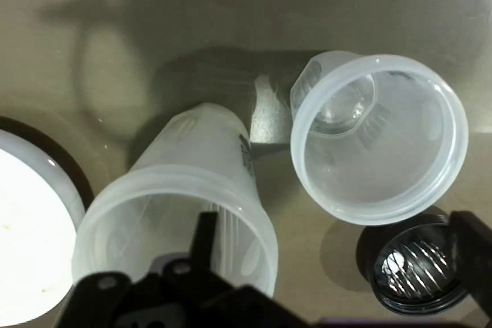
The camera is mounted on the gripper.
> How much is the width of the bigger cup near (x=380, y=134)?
0.091 metres.
